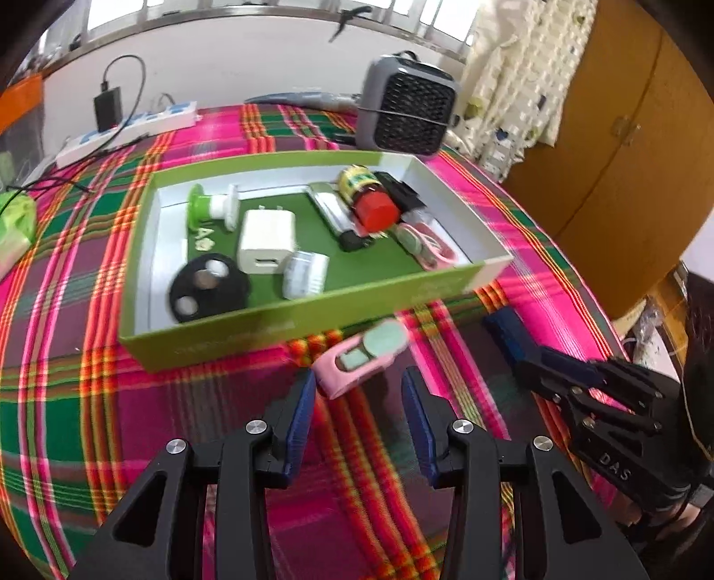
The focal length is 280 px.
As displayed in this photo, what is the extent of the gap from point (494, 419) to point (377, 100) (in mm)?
304

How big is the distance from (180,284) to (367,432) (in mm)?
113

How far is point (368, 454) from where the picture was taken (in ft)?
0.375

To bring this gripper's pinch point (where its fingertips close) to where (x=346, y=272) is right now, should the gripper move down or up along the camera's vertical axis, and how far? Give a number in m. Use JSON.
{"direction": "up", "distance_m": 0.055}

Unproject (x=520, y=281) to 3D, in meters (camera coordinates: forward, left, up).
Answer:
(0.220, -0.151, 0.020)

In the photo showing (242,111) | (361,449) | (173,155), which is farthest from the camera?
(242,111)

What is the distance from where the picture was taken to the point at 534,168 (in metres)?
0.774

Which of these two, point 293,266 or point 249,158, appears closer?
point 293,266

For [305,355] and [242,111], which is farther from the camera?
[242,111]

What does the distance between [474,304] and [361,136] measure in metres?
0.224

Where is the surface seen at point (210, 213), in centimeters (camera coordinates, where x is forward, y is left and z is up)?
(15.0, 9.2, 5.7)

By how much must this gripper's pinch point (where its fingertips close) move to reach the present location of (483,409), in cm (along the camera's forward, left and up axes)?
(0.9, -7.4, -2.7)

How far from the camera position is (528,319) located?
192 mm

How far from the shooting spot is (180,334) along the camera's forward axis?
0.306ft

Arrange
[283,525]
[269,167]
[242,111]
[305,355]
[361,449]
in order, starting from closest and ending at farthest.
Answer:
[283,525], [361,449], [305,355], [269,167], [242,111]

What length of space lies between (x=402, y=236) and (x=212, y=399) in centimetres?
16.2

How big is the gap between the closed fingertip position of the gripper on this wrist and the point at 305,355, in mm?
28

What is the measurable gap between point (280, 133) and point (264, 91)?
0.973ft

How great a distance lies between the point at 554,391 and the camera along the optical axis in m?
0.121

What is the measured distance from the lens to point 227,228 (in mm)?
159

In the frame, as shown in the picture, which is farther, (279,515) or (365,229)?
(365,229)

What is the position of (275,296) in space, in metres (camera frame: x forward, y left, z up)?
(0.150, 0.046, 0.004)

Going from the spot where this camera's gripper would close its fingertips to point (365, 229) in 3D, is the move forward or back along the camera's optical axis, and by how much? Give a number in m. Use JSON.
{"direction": "forward", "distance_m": 0.061}

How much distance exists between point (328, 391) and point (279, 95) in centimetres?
49.0

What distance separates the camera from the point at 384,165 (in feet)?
0.780

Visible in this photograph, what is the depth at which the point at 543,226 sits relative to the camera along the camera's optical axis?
2.725 ft

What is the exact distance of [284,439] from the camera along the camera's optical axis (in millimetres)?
73
